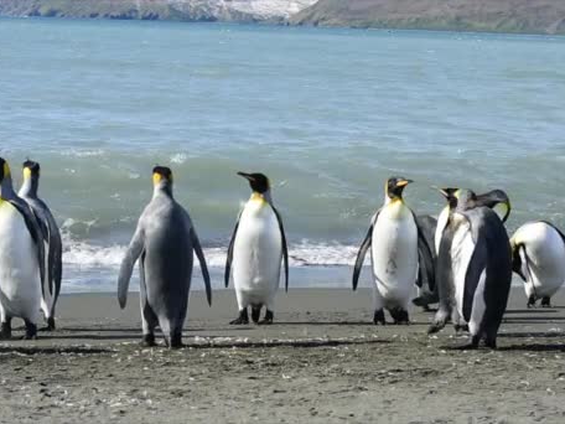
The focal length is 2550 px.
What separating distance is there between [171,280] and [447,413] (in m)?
3.56

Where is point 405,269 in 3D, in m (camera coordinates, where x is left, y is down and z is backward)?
(-0.83, 0.39, -17.11)

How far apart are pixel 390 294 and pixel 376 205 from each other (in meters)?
12.7

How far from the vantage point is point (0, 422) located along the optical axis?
9.95 metres

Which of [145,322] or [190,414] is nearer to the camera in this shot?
[190,414]

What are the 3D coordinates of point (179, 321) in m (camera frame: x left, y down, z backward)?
(0.56, 0.59, -13.74)

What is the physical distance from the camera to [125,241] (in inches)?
974

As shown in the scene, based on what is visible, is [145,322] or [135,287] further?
[135,287]

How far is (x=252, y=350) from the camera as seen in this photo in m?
13.5

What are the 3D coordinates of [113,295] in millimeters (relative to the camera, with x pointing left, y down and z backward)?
(1249, 618, -18843)

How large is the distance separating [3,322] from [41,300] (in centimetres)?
63

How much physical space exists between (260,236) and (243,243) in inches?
5.7

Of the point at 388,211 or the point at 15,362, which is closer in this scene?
the point at 15,362

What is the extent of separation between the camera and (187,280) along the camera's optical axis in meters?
13.9

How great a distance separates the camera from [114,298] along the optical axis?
18566 millimetres

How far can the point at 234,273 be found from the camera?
17209 millimetres

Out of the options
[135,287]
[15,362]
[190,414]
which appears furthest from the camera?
[135,287]

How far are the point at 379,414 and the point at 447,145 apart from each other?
111ft

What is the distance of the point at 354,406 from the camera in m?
10.7

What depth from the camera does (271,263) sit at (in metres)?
17.1

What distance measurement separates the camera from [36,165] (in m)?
16.8

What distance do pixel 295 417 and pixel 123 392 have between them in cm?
104

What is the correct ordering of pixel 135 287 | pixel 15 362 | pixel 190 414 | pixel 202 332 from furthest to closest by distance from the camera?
pixel 135 287 → pixel 202 332 → pixel 15 362 → pixel 190 414
